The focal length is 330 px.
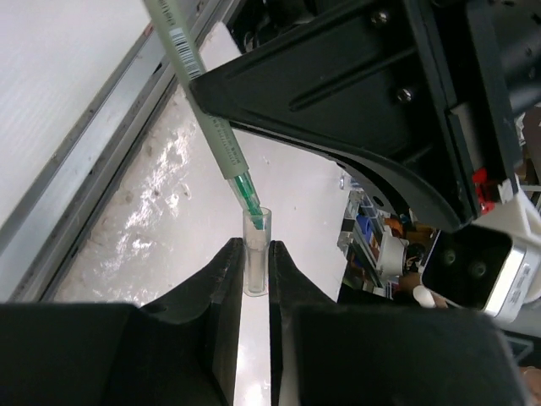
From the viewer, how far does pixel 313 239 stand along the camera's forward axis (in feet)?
1.987

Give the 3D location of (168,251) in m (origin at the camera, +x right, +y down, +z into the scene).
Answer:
(-0.094, 0.041, 0.315)

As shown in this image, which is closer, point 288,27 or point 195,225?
point 195,225

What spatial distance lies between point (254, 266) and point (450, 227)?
8.6 centimetres

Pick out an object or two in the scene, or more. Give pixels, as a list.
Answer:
- clear marker cap [256,254]

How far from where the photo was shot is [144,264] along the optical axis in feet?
0.961

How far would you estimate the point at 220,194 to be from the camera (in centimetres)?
37.4

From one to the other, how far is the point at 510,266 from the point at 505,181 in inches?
1.86

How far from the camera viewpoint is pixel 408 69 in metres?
0.123

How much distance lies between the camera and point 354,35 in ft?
0.402

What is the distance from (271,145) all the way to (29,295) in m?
0.324

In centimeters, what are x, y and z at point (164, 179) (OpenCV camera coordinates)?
(-9.5, -2.6, 30.5)

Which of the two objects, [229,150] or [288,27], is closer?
[229,150]

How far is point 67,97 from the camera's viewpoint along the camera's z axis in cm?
22.7

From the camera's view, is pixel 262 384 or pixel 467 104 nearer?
pixel 467 104

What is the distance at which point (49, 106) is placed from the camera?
0.218 m

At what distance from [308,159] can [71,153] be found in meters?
0.388

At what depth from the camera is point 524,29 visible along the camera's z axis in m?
0.133
